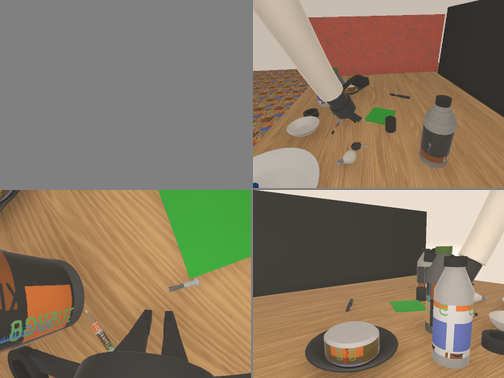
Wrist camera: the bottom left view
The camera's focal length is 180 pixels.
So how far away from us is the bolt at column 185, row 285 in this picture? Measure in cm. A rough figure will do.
roughly 12 cm

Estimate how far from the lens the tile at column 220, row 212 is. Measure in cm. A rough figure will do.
roughly 11 cm

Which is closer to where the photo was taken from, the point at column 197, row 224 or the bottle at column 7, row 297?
the bottle at column 7, row 297

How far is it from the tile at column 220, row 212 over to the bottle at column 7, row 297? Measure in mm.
roughly 143 mm

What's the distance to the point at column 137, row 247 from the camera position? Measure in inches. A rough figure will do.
roughly 5 in

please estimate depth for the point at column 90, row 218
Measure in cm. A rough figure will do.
roughly 14 cm

